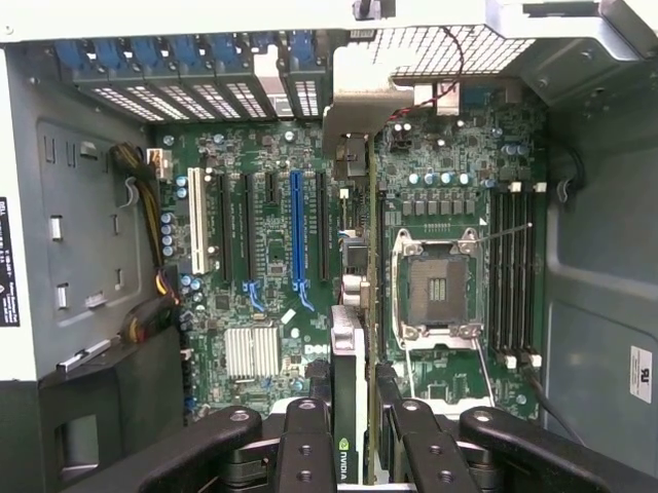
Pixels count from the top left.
Prompt: So which is further, point [640, 454] or the empty CPU socket at [436, 282]? Tell me briefly.
Response: Probably the empty CPU socket at [436, 282].

Prompt: Of the gpu at [351, 371] and the motherboard at [267, 256], which lies nearer to the camera? Tell me briefly.
Response: Pretty sure it's the gpu.

Prompt: Looking at this photo, is point [528, 287] or point [409, 416] farther from where the picture was taken? Tell me briefly.
Response: Point [528, 287] is further.

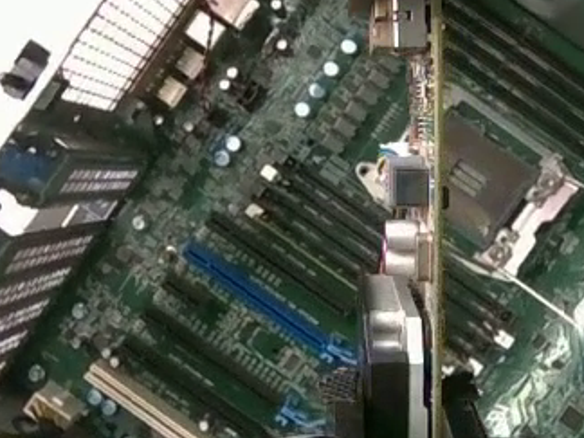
Prompt: So which is further, the gpu at [411, 265] or point [199, 365]? Tell me briefly.
Response: Probably point [199, 365].

Prompt: Of the green motherboard at [237, 193] and point [53, 60], which lies nearer to the camera? Tell me briefly.
Response: Pretty sure it's point [53, 60].

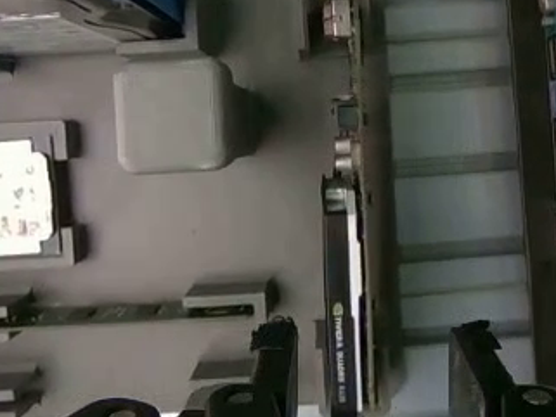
Prompt: So which is further, the square processor chip at [0, 199] or the gpu at [347, 269]? Tell me briefly.
Response: Probably the square processor chip.

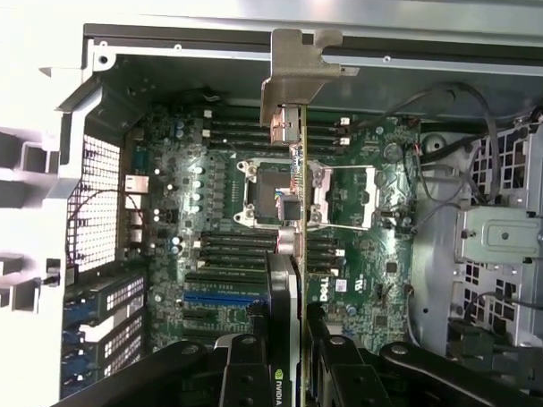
Prompt: So which is further, point [284, 300] or point [463, 350]? Tell me briefly.
Response: Probably point [463, 350].

